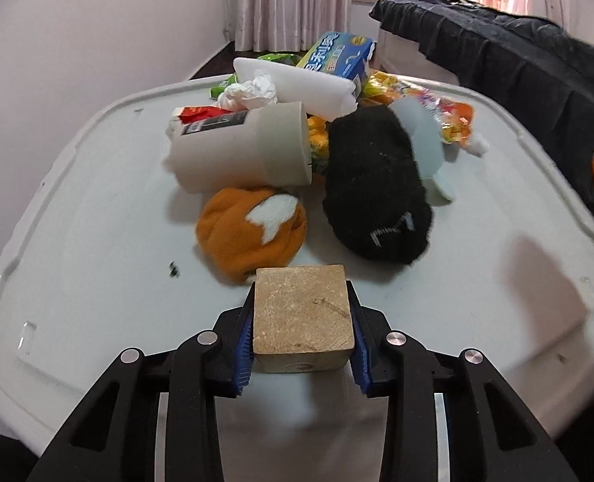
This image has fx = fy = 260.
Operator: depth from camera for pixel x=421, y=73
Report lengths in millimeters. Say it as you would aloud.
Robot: six hundred ninety-three millimetres
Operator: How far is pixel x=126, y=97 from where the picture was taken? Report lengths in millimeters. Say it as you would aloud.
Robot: two hundred ninety-one millimetres
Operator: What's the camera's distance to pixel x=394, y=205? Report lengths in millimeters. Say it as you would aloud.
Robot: one hundred ten millimetres
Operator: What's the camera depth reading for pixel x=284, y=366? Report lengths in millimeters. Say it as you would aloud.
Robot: ninety-six millimetres
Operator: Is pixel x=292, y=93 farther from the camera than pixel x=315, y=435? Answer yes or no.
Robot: yes
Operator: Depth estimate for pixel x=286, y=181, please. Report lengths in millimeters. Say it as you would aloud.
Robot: one hundred thirty-one millimetres
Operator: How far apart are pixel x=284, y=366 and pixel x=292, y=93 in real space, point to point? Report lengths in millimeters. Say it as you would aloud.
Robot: one hundred sixty-eight millimetres
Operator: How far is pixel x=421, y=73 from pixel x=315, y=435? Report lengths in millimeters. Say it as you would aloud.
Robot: nine hundred eighty-four millimetres
